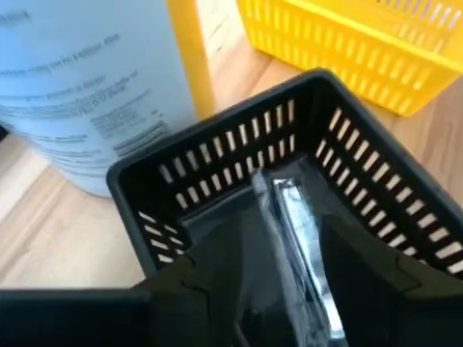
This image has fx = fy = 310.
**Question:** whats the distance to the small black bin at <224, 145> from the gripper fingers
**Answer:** 60 millimeters

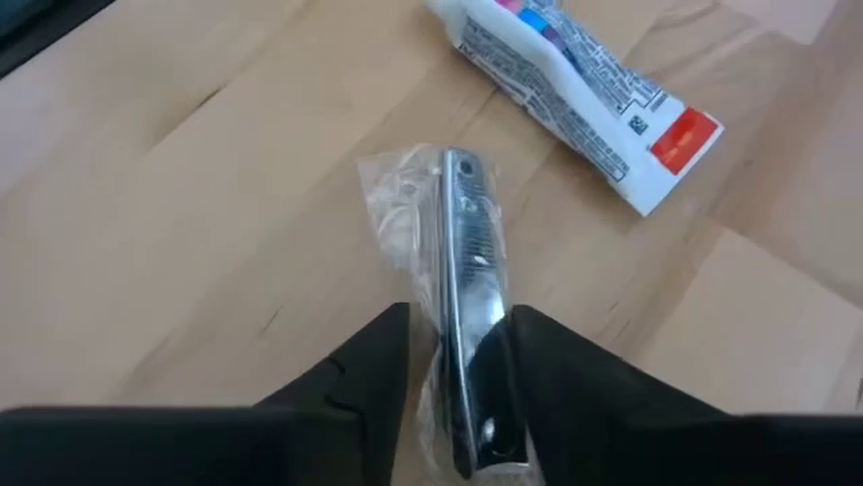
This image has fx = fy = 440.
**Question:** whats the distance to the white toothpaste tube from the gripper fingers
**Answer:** 64 millimeters

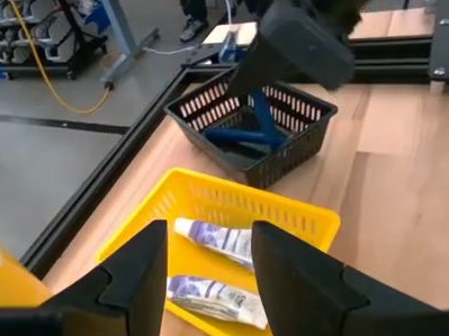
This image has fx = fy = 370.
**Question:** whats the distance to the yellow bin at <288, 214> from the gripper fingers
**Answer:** 180 millimeters

